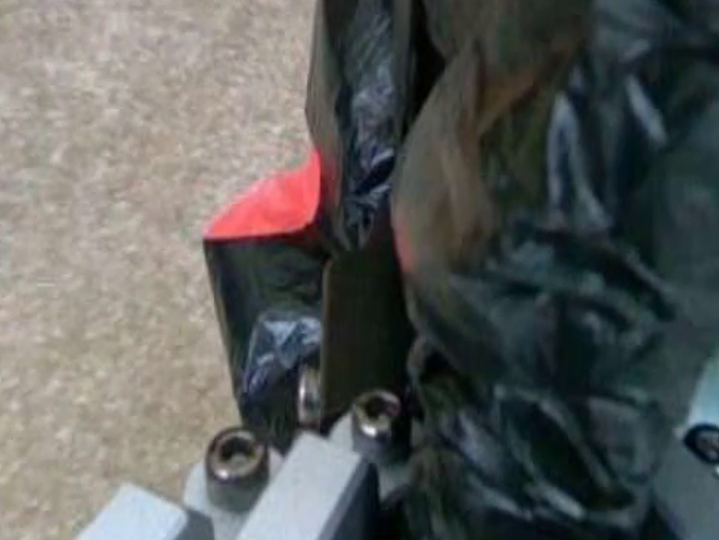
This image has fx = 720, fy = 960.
Estimate the distance between the camera and the black bag at 594,152.

~2.5 in

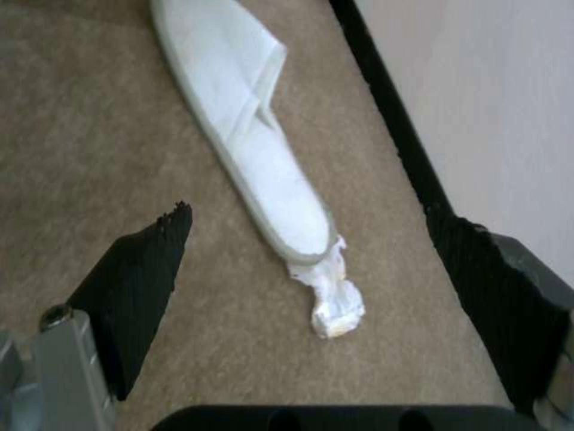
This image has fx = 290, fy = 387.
Estimate the distance between the camera and the dark baseboard at 388,101.

~23.5 in

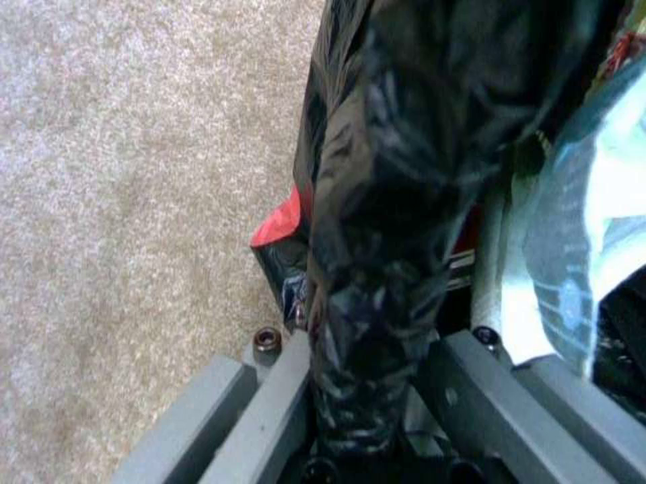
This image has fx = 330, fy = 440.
Estimate the distance between the camera and the point at 470,360.

~3.8 in

